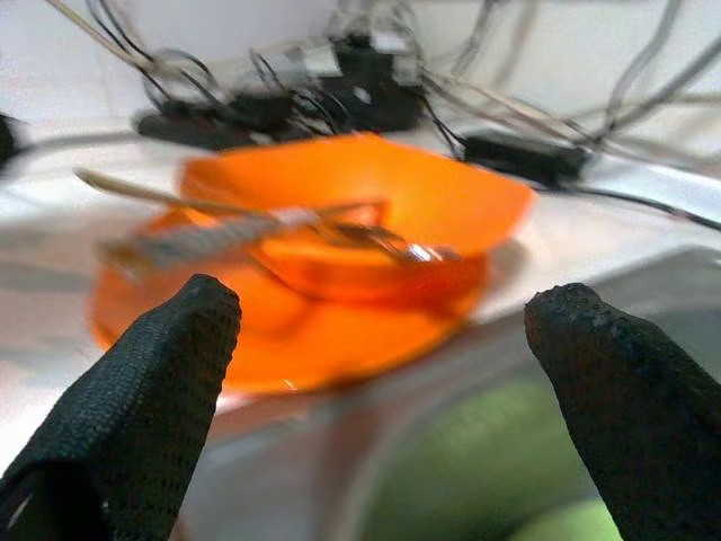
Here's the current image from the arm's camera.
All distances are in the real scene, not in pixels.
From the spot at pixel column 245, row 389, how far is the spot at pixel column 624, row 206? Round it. Around 40 centimeters
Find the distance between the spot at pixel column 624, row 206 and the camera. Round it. Around 42 centimeters
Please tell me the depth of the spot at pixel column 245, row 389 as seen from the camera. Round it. Around 18 centimeters
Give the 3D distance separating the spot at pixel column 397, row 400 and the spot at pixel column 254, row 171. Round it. Around 20 centimeters
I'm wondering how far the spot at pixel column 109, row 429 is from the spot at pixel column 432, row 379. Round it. Around 17 centimeters
